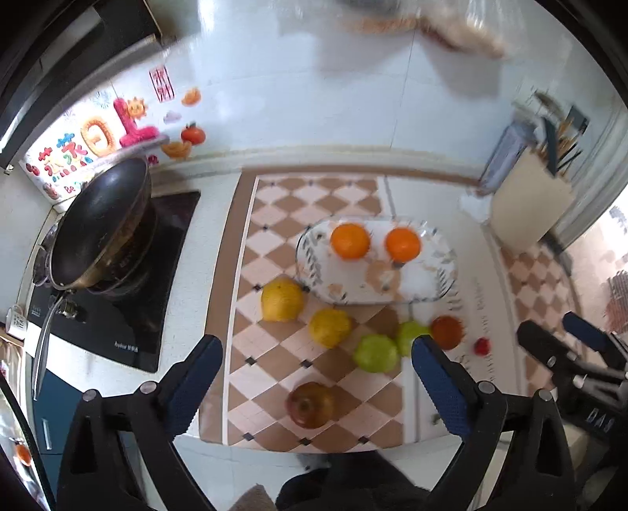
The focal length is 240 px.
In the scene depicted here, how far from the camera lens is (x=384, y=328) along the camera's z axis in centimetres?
36.0

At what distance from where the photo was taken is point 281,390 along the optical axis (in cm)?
31.9

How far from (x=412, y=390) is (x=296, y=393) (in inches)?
7.00

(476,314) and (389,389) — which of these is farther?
(476,314)

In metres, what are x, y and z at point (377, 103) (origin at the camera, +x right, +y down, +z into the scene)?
(0.122, -0.325, 0.387)

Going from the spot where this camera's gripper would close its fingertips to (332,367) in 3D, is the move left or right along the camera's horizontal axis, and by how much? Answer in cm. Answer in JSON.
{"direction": "right", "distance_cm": 2.5}

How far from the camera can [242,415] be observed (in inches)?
11.75

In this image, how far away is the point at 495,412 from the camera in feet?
0.168

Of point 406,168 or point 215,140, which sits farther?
point 406,168

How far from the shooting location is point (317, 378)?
12.88 inches

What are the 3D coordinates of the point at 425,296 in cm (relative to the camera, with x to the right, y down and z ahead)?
(17.8, 4.7, 36.1)

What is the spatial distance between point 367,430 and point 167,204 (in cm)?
61.4

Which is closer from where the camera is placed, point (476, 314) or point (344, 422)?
point (344, 422)

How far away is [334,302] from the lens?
352mm

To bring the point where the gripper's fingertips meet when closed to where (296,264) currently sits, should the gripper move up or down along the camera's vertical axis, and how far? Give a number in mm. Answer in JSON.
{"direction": "up", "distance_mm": 39}

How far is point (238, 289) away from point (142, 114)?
455 millimetres

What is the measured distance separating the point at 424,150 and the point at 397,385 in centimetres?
50.4

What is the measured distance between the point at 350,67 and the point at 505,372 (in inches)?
24.34

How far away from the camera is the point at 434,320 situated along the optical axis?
13.16 inches

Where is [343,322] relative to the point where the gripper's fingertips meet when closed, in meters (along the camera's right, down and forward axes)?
(0.037, 0.039, 0.187)

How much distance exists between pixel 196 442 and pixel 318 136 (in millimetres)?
1366

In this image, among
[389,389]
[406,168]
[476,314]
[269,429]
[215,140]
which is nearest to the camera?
[269,429]

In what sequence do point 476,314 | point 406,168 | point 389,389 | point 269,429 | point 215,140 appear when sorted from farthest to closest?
1. point 406,168
2. point 215,140
3. point 476,314
4. point 389,389
5. point 269,429

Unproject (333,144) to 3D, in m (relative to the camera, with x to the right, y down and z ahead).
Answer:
(0.040, -0.275, 0.488)

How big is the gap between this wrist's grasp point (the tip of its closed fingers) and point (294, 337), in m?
0.239

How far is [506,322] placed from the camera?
351 millimetres

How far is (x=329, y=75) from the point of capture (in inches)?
13.25
